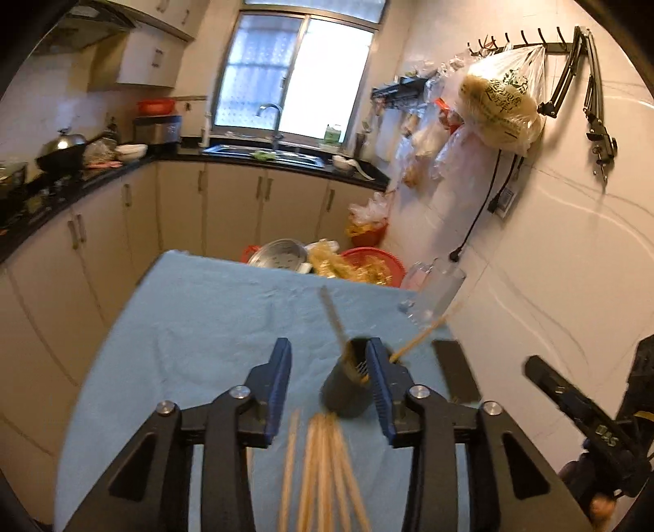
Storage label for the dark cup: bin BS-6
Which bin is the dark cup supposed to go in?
The dark cup should go in bin BS-6.
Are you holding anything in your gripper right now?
No, your gripper's jaws are open with nothing held between them.
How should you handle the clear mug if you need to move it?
Grip it gently but securely and keep it upright, since it looks like glass and could break if dropped.
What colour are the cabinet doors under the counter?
The cabinet doors are a cream or off-white colour.
What's the distance to the basket located at x=376, y=266 from the camera position? Answer in a sentence.
Its depth is about 100.2 cm.
